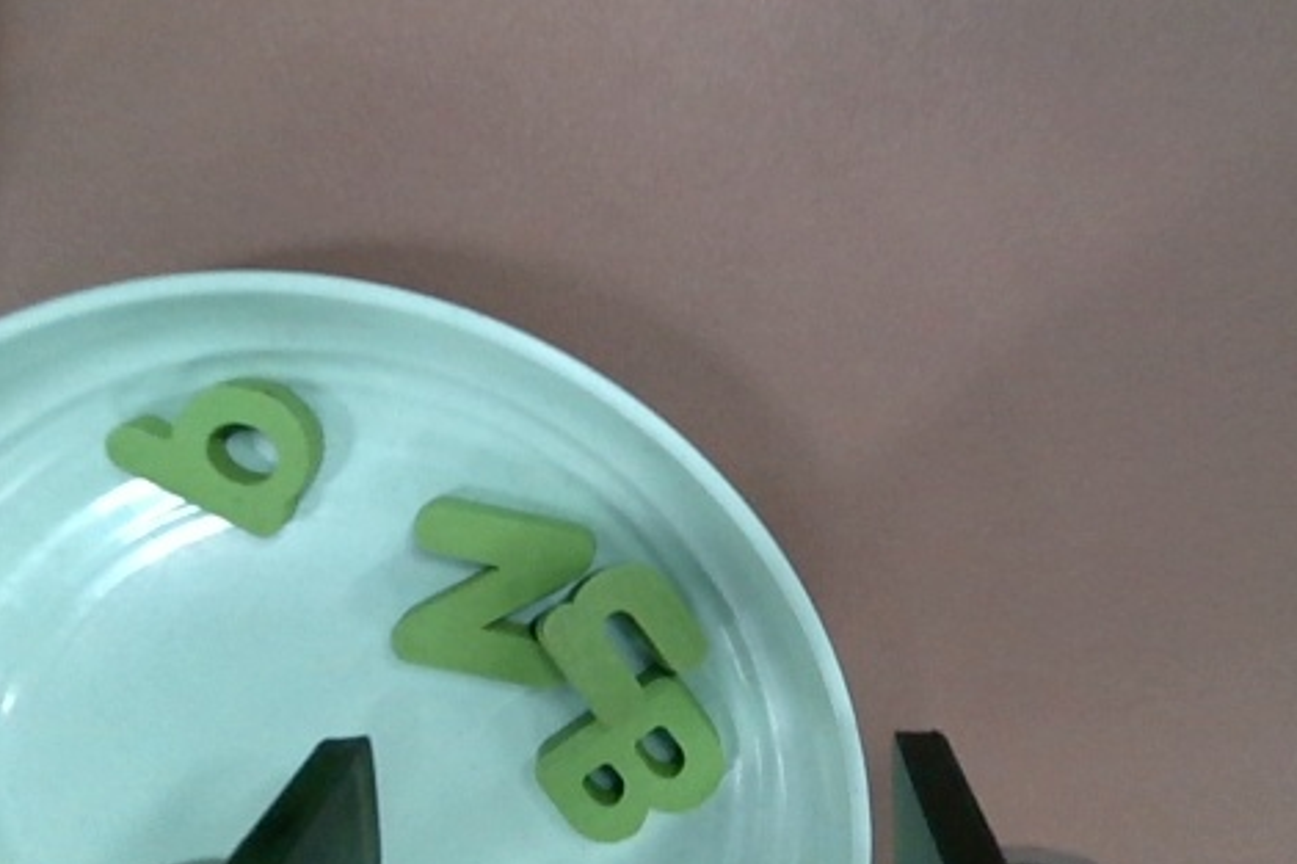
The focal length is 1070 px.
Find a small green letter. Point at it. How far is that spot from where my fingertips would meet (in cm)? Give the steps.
Where the fingertips would meet: pixel (636, 765), depth ≈ 16.4 cm
Small green letter: pixel (183, 456), depth ≈ 18.3 cm
Ahead = object depth - fingertip depth = 18.3 - 16.4 = 1.9 cm
Right of the fingertips ≈ -7.9 cm
Down from the fingertips ≈ -4.6 cm
Total distance = √(ahead² + right² + down²) = √(1.9² + (-7.9)² + (-4.6)²) = 9.3 cm
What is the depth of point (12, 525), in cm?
18.8
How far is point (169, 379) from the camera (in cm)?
18.4
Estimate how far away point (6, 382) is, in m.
0.172
